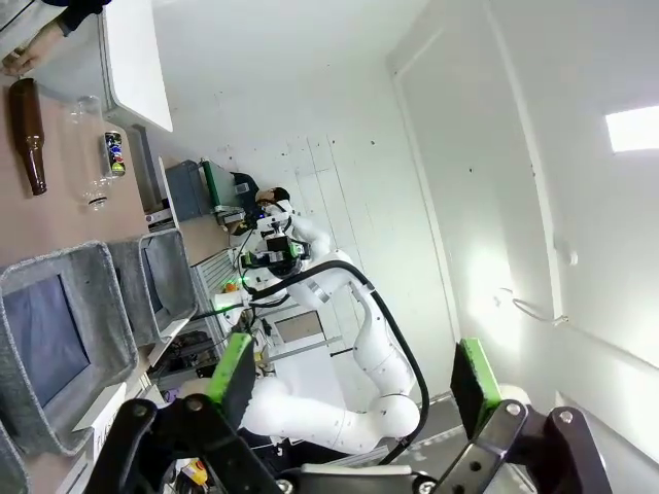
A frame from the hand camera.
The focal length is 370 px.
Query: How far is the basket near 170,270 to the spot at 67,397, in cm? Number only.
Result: 53.8
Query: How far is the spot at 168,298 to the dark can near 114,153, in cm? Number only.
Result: 40.2
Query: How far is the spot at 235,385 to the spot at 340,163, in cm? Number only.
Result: 346.5
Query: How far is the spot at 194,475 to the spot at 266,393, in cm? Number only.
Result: 38.6
